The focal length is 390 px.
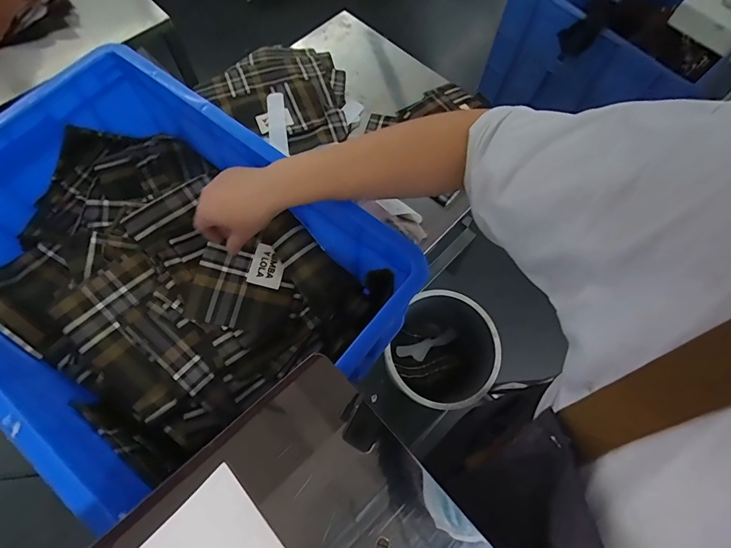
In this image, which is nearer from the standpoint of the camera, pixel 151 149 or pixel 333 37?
pixel 151 149

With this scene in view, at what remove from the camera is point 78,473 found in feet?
1.097

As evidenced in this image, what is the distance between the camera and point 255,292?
1.605 feet

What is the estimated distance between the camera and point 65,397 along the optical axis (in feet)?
1.368

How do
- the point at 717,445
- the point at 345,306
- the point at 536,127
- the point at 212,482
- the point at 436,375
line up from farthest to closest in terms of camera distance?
the point at 436,375 > the point at 345,306 > the point at 536,127 > the point at 212,482 > the point at 717,445

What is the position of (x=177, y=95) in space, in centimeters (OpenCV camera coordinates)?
(-23.3, -22.1, 48.7)

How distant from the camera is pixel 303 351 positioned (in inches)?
18.94

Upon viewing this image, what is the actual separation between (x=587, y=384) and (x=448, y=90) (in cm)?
67.8

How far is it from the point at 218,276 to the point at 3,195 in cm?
30.6

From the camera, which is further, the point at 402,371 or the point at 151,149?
the point at 402,371

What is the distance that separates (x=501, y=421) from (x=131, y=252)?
19.01 inches

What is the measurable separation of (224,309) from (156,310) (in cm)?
7.6

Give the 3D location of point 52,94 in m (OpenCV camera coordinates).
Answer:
(-0.393, -0.226, 0.494)

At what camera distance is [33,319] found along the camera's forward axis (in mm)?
463

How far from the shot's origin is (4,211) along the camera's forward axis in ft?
1.706

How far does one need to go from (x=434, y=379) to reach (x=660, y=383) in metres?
0.852

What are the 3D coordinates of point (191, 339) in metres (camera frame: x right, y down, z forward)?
(-0.207, 0.078, 0.467)

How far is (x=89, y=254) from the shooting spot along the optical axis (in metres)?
0.470

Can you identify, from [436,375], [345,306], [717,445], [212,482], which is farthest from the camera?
[436,375]

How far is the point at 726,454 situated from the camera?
170 mm

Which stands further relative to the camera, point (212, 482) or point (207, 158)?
point (207, 158)

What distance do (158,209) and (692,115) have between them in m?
0.515

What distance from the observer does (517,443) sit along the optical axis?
0.276 metres
